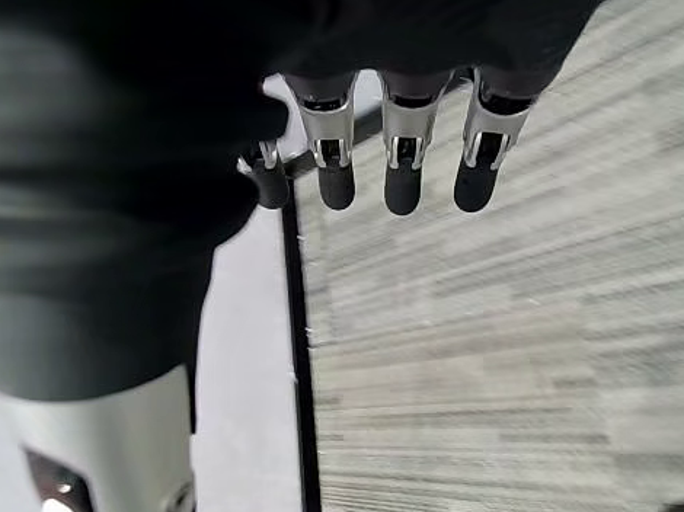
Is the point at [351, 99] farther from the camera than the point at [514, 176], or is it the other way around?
The point at [514, 176].
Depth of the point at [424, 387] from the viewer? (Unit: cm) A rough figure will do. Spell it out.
Seventy-nine centimetres.
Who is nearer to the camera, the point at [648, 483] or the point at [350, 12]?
The point at [350, 12].
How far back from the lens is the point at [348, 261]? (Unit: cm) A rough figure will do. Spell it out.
Ninety-six centimetres.
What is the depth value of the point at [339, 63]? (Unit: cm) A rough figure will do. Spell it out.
Eight centimetres.
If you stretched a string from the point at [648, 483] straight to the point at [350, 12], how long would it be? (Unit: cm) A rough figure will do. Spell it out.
Sixty-nine centimetres.
